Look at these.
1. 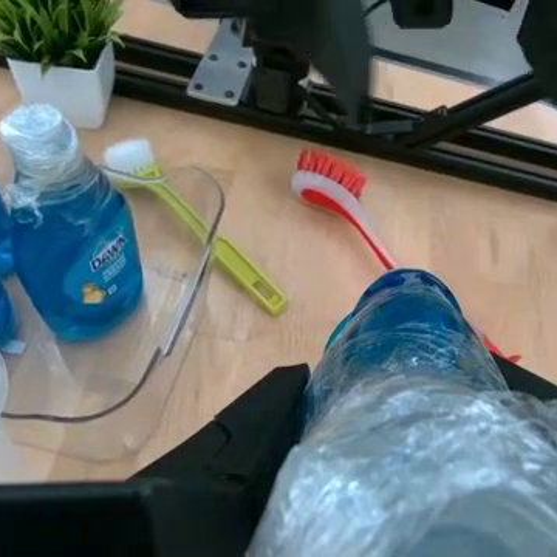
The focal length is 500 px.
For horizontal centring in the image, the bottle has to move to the right.
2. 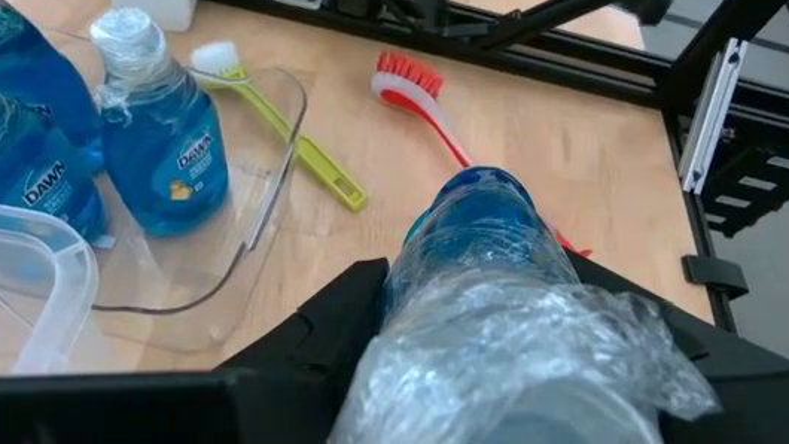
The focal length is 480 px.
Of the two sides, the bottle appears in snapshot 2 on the left.
